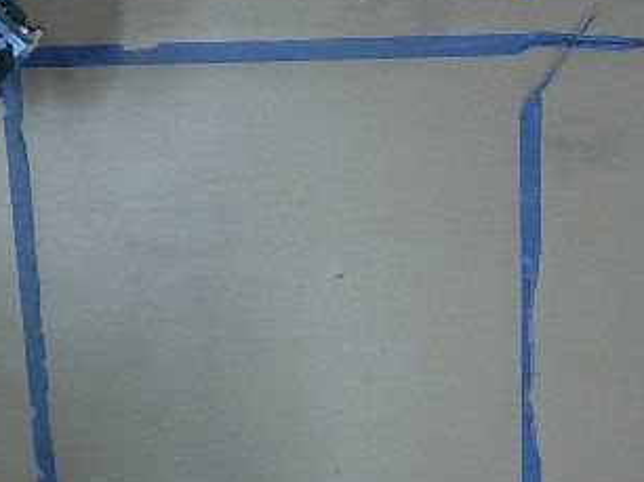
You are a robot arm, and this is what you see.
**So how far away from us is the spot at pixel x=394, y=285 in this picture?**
47.1 cm

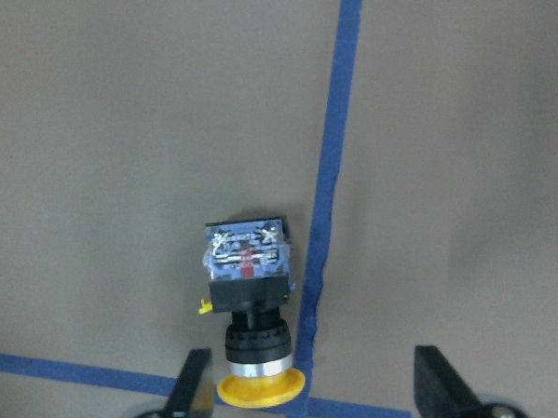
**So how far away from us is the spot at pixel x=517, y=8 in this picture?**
19.0 cm

